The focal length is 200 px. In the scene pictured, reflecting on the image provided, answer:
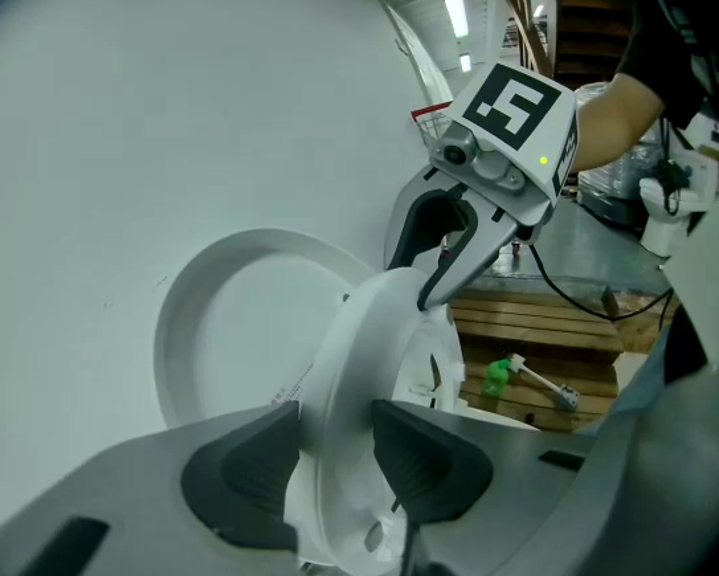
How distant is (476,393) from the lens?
0.759 meters

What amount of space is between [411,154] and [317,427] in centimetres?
100.0

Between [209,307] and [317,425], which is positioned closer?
[317,425]

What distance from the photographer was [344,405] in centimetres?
8.6

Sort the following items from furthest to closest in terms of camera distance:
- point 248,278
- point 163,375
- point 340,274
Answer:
point 340,274
point 248,278
point 163,375

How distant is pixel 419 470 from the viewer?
0.191 ft

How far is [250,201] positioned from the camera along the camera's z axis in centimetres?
25.6

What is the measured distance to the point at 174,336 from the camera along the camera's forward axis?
13.4cm

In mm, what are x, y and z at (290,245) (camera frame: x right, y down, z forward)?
(-89, -57, 251)

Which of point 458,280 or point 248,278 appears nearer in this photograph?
point 458,280

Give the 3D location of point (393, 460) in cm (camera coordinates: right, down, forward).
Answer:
(1.7, 7.6, 7.1)

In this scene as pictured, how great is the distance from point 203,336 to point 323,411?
0.162 meters

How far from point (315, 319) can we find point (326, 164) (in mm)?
326

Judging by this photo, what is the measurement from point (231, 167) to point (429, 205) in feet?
0.866

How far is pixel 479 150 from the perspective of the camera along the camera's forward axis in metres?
0.120

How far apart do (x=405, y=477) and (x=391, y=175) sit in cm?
73.7

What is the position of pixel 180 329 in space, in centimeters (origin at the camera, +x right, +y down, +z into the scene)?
(-16.7, 3.6, 14.2)

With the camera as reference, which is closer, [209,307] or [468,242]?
[468,242]

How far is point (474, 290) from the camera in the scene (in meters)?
1.139

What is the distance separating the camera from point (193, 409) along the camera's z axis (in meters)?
0.132

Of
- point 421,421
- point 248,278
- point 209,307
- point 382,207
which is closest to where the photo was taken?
point 421,421

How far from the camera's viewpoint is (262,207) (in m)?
0.272

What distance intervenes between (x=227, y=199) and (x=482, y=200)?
288mm
